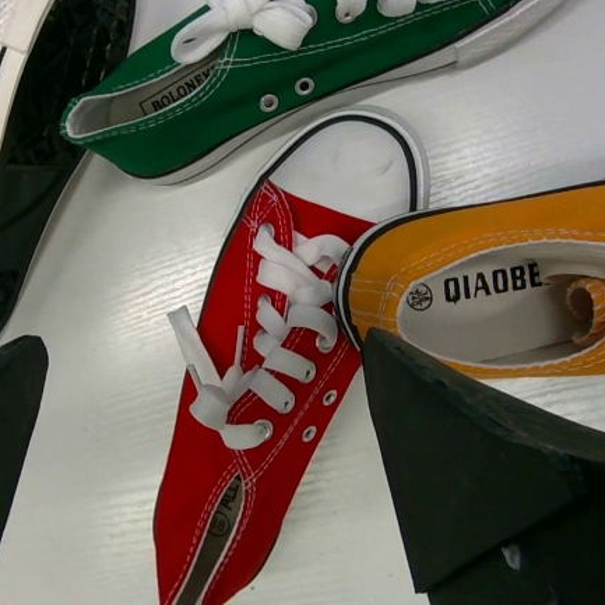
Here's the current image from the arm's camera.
Q1. If y counts upward from the bottom of the image, does max(y of the red shoe seen at (273, 363), y of the green sneaker) equal the y of the red shoe seen at (273, 363)?
A1. no

Q2. If the image is turned a quarter turn clockwise, does the red shoe seen at (273, 363) end up lower or higher than the orange shoe seen at (544, 284)?
A2. higher

Q3. Counting pixel rows from the top of the image, which of the green sneaker or the red shoe seen at (273, 363) has the lower row index?
A3. the green sneaker

Q4. If the green sneaker is tapped gently on its right side as the camera sees it, so it shifts a bit, are the orange shoe seen at (544, 284) and the green sneaker closer together or further apart afterwards?
A4. further apart

